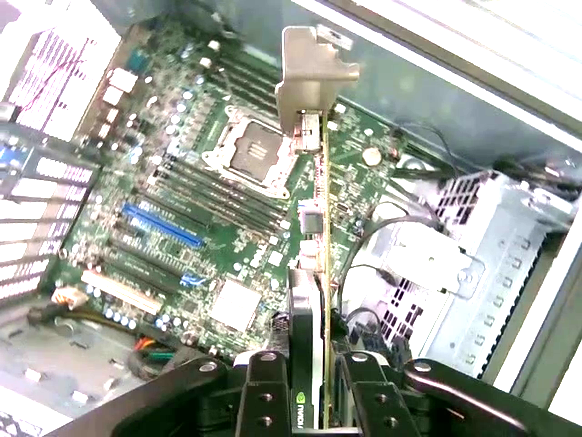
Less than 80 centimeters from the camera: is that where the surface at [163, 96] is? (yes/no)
Yes

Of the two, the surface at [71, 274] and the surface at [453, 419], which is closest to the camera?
The surface at [453, 419]

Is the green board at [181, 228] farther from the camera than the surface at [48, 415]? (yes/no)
Yes

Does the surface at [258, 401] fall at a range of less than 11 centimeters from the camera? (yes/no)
Yes

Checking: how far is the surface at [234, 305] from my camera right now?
Around 38.0 centimeters

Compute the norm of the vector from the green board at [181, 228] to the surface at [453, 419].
Around 33.7 centimeters

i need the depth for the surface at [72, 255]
Around 38.3 centimeters

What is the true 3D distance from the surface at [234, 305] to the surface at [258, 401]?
Around 30.7 centimeters

